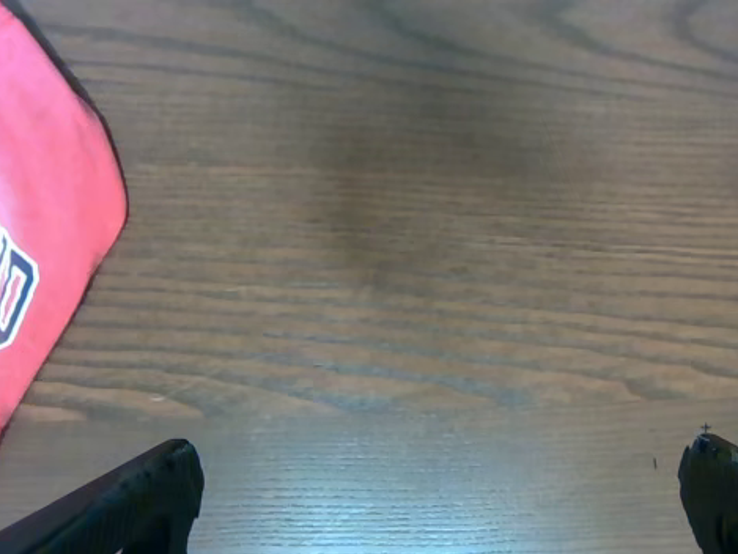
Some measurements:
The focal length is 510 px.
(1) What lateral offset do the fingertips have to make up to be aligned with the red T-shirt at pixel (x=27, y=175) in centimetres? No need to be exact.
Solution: left: 22
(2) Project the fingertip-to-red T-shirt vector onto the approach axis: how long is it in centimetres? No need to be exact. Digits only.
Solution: 19
